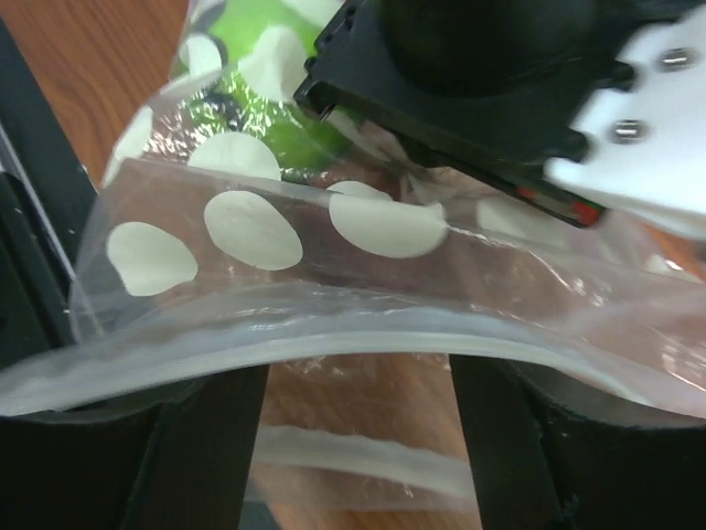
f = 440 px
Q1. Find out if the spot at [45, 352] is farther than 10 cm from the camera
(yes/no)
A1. yes

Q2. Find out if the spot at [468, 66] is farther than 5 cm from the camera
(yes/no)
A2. yes

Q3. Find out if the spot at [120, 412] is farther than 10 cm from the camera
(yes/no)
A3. no

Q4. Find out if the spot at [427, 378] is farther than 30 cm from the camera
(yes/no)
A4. no

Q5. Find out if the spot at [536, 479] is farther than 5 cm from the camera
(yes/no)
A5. yes

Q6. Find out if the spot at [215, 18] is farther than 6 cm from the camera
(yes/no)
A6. yes

